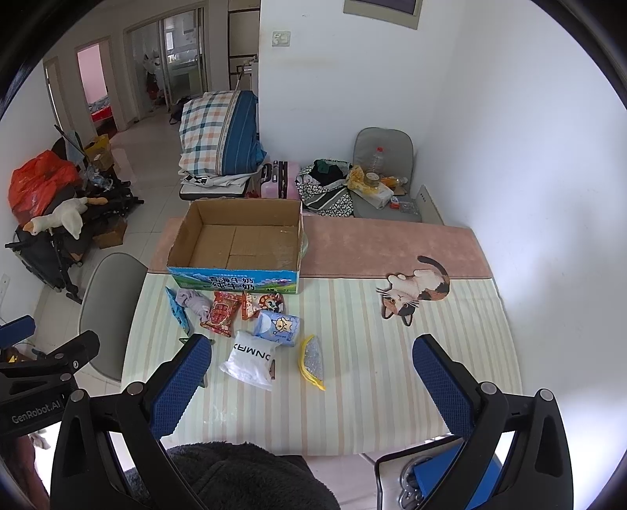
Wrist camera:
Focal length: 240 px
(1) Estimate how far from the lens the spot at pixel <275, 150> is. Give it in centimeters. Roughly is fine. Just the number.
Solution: 140
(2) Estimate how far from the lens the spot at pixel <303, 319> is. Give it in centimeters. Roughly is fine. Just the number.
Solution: 61
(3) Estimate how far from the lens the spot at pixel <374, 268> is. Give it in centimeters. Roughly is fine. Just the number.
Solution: 73
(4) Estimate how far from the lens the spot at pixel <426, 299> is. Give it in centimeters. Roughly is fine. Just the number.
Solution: 68
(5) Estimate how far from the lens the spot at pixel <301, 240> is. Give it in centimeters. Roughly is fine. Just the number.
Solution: 64
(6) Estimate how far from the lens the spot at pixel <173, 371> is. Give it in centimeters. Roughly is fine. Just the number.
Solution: 8
